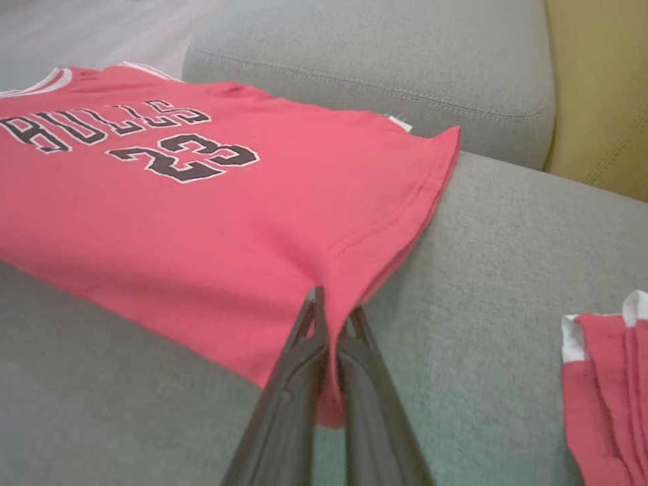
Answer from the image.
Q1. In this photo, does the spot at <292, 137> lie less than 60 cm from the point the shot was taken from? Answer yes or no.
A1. yes

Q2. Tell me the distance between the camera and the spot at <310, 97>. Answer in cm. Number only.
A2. 46.9

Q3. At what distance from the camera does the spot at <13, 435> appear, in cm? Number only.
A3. 15.2

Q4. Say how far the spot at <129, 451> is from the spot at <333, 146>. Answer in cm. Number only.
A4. 24.9

